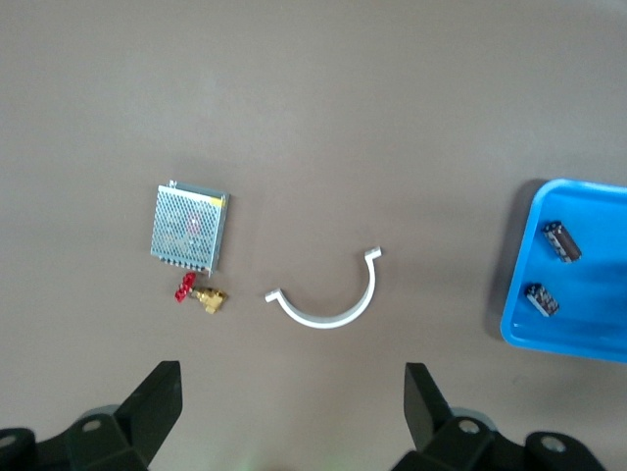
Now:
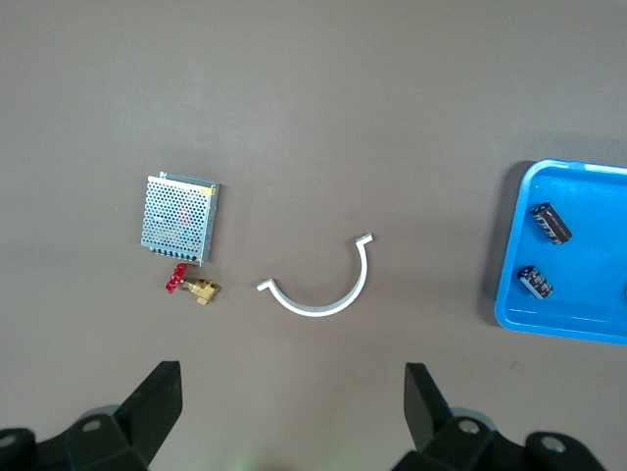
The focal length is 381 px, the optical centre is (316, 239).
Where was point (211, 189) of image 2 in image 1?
[221, 201]
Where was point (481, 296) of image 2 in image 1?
[487, 312]
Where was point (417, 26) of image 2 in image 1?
[434, 41]
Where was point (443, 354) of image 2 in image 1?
[447, 367]
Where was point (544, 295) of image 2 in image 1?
[550, 313]
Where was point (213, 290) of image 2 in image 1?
[221, 300]
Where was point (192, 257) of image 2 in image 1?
[201, 267]
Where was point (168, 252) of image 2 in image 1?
[177, 262]
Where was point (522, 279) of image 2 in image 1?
[529, 296]
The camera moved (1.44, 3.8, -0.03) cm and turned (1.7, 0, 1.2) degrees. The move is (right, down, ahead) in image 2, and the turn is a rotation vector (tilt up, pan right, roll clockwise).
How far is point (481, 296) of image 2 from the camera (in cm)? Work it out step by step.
In image 1: (487, 312)
Lens distortion: small
Without the rotation = (487, 312) rotated by (-1.7, 0, -1.2) degrees = (490, 320)
Disparity in y = 320 - 296 = 24 px
Pixels from centre = 320 - 239 = 81 px
Depth = (focal length × move down - pixels from centre × move ahead) / disparity = (381 × 3.8 - 81 × (-0.03)) / 24 = (1447.8 - (-2.43)) / 24 = 1450.23 / 24 = 60.4 cm
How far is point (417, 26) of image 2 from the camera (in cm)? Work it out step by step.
In image 1: (434, 41)
Lens distortion: small
Without the rotation = (434, 41) rotated by (-1.7, 0, -1.2) degrees = (428, 53)
Disparity in y = 53 - 26 = 27 px
Pixels from centre = 53 - 239 = -186 px
Depth = (focal length × move down - pixels from centre × move ahead) / disparity = (381 × 3.8 - (-186) × (-0.03)) / 27 = (1447.8 - 5.58) / 27 = 1442.22 / 27 = 53.4 cm
